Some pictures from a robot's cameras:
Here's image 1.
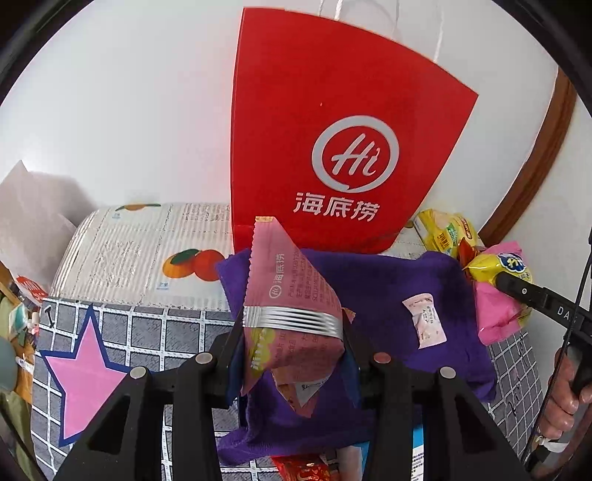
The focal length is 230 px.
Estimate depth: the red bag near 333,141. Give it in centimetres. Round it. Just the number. 17
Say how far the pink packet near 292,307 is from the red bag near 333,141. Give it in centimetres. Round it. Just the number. 15
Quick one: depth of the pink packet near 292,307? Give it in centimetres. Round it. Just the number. 9
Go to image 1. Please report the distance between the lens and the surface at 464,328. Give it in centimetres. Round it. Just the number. 25
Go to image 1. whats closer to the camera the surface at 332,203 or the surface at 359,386 surface at 359,386
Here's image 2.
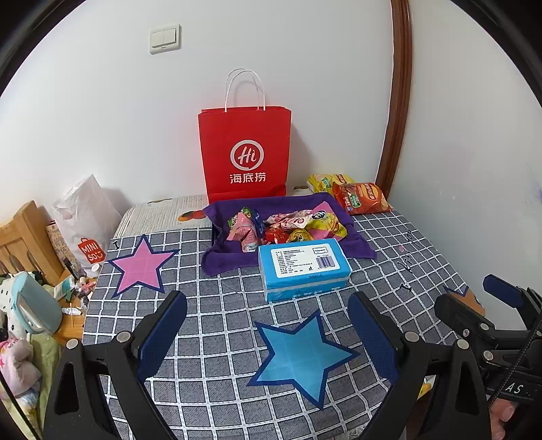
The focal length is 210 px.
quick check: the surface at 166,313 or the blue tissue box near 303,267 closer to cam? surface at 166,313
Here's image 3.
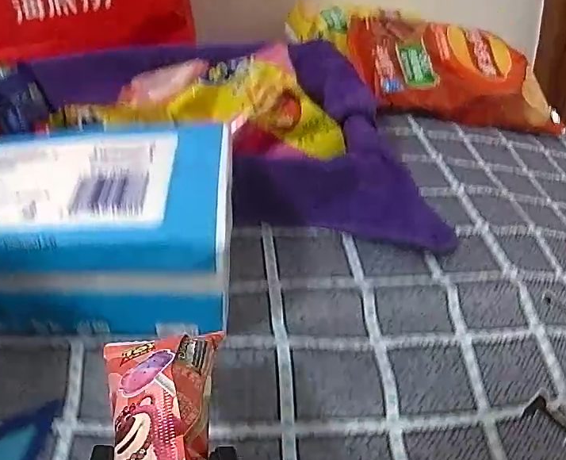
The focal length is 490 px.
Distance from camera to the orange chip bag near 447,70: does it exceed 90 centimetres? nope
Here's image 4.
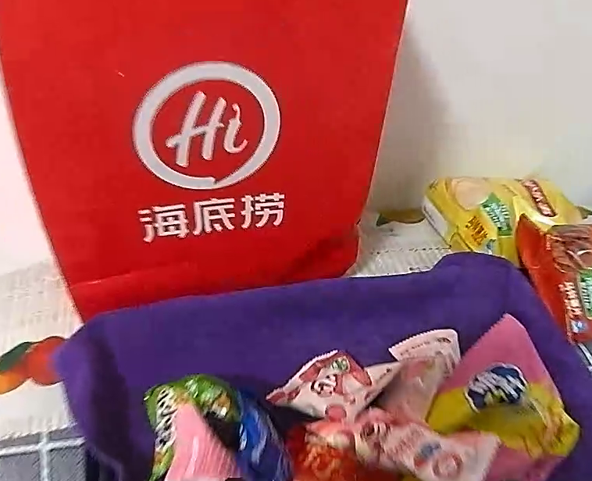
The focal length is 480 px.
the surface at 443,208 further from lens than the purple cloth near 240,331 yep
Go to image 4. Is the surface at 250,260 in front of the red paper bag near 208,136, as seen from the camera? nope
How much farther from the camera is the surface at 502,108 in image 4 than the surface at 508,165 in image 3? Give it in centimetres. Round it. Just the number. 12
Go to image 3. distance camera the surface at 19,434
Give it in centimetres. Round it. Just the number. 15
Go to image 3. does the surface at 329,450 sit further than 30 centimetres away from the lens nope
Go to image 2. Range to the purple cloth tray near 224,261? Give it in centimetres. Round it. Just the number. 39
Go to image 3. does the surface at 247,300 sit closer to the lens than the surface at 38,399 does nope
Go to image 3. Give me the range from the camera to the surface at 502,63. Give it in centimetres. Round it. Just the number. 39
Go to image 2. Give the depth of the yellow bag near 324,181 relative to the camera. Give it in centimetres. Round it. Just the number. 62
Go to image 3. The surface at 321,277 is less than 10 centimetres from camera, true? nope
